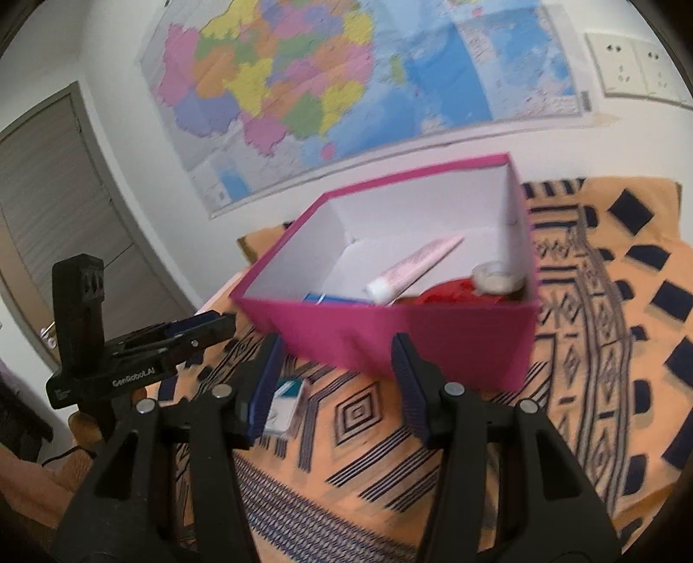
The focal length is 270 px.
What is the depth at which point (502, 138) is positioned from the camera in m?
0.266

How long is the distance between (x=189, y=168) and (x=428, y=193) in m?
0.681

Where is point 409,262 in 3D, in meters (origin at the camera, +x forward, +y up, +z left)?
(0.311, 0.012, -0.087)

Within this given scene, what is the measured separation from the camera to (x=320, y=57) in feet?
1.015

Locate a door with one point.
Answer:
(65,195)

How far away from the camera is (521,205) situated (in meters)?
0.190

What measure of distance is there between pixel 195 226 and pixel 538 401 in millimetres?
1017

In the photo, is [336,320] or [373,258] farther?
[373,258]

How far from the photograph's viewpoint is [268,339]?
108 mm

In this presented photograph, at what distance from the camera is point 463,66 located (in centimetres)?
22.9

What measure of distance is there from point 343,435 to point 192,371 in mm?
296

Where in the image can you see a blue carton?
(334, 299)

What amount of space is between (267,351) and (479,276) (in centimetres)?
22.5

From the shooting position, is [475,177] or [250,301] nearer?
[250,301]

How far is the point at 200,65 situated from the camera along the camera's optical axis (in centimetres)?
40.3

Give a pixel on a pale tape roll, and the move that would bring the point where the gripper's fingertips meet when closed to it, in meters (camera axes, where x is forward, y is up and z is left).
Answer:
(498, 277), offset (0.097, 0.031, -0.158)

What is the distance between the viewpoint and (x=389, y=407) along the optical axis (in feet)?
0.684

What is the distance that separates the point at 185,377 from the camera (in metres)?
0.366

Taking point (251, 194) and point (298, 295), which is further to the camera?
point (251, 194)

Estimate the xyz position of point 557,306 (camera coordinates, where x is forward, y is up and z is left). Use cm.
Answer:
(19.3, -3.4, -21.6)
